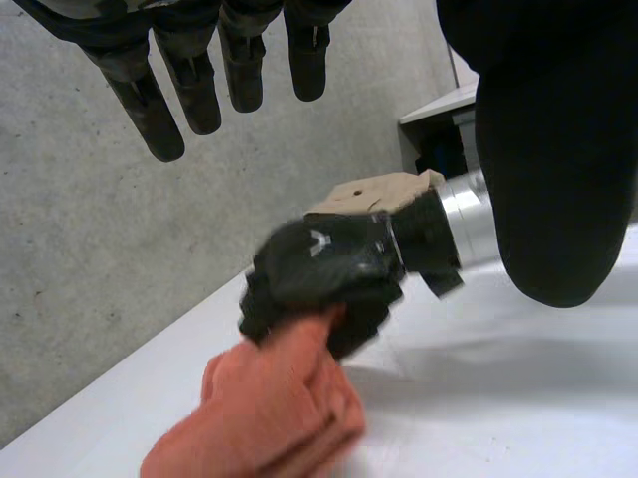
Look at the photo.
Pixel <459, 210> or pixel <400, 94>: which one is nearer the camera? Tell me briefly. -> Pretty sure it's pixel <459, 210>.
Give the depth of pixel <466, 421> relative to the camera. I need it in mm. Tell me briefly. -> Pixel <466, 421> sits about 315 mm away.
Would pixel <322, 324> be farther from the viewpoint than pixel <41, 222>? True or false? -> False
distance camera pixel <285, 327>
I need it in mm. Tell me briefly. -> Close to 271 mm.
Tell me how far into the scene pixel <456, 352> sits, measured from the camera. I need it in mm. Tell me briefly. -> Estimated at 397 mm.
